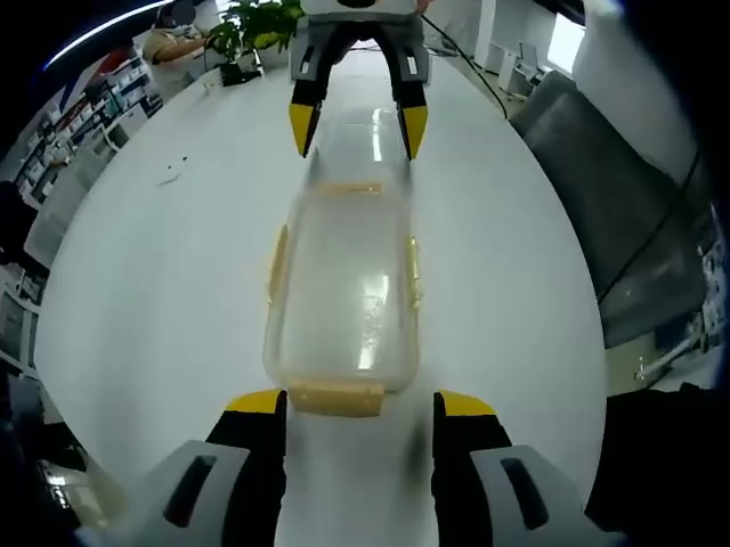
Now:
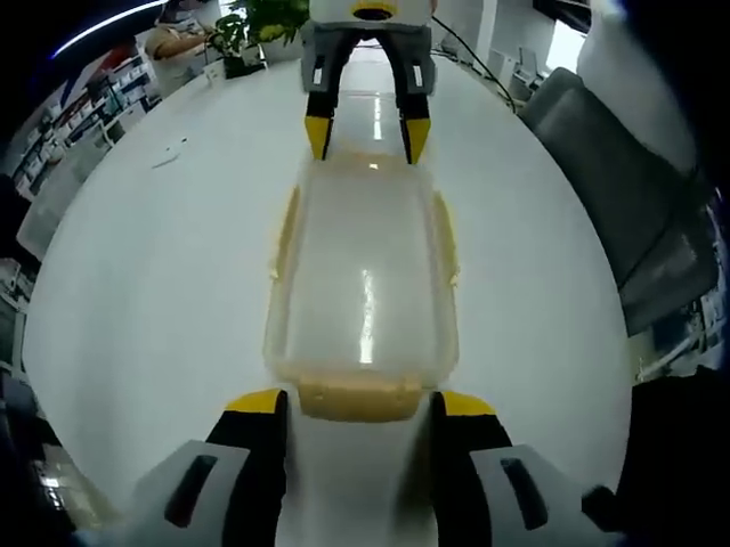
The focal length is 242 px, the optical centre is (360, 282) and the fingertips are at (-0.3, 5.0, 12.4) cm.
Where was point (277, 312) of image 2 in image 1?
[273, 326]
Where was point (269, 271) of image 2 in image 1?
[265, 293]
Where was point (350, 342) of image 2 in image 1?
[338, 350]
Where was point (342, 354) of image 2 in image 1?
[332, 362]
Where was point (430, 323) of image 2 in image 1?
[399, 335]
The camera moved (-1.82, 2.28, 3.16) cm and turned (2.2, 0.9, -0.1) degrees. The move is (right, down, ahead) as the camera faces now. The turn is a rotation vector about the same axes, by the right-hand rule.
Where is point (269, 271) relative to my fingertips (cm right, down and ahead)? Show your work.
Same point in image 1: (265, 293)
Lens distortion: small
Without the rotation = (265, 293) rotated by (-2.2, -0.9, 0.1) degrees = (260, 302)
Shift in y = 302 - 271 = 31 px
Pixels from centre = 302 - 282 = 20 px
Depth = (focal length · move down - pixels from centre · move ahead) / shift = (242 · 2.28 - 20 · 3.16) / 31 = (551.76 - 63.2) / 31 = 488.56 / 31 = 15.8 cm
Right of the camera ≈ -6.3 cm
Down from the camera ≈ -0.7 cm
Offset = (right, down, depth) - fingertips = (-6.3, -0.7, 15.8) - (-0.3, 5.0, 12.4) = (-6.0, -5.7, 3.4) cm
Would closing now pinch that exact spot? no
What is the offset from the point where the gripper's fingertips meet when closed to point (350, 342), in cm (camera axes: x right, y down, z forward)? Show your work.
Same point in image 1: (338, 350)
Lens distortion: too large to triangulate
Depth ≈ 13.9 cm
Right of the camera = (x - centre x) · depth / focal length = (350 - 360) · 13.9 / 242 = -0.6 cm
Down from the camera = (y - centre y) · depth / focal length = (342 - 282) · 13.9 / 242 = 3.4 cm
Offset = (right, down, depth) - fingertips = (-0.6, 3.4, 13.9) - (-0.3, 5.0, 12.4) = (-0.3, -1.6, 1.5) cm
Would closing now pinch that exact spot? maybe
